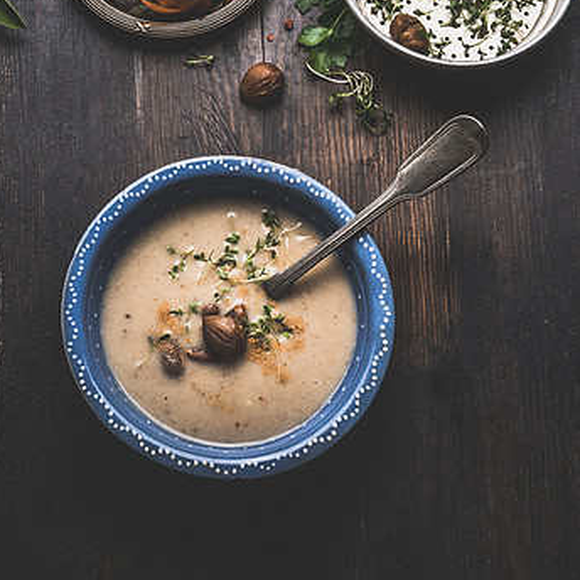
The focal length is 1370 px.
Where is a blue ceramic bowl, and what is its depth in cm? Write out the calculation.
Position in the image: (150, 209)
Endpoints: (93, 223), (359, 415)
Size in pixels = √((359 − 93)² + (415 − 223)²) = 328 px
Physical size ≈ 16.5 cm
Depth = focal length × physical size / size in pixels = 1370 × 16.5 / 328 = 68.9 cm
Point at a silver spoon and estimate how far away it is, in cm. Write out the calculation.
Position in the image: (403, 186)
Endpoints: (267, 292), (483, 125)
Size in pixels = √((483 − 267)² + (292 − 125)²) = 273 px
Physical size ≈ 13.9 cm
Depth = focal length × physical size / size in pixels = 1370 × 13.9 / 273 = 69.8 cm
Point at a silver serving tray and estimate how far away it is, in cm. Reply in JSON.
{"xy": [176, 24], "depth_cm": 73.1}
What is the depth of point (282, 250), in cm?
71.1
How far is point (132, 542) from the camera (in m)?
0.723
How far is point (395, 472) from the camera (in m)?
0.723
